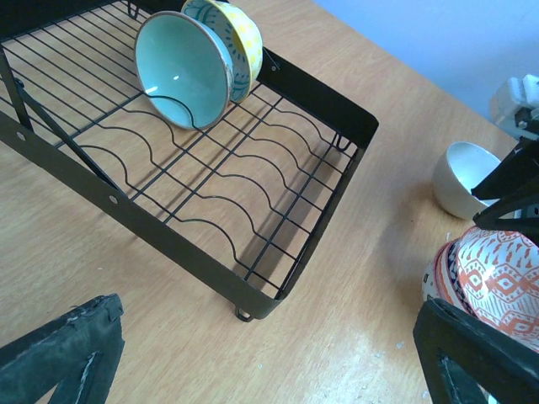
The forward offset of the rack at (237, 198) from the gripper's fingertips along the gripper's axis is 25.4 centimeters.
The rack is positioned to the gripper's left.
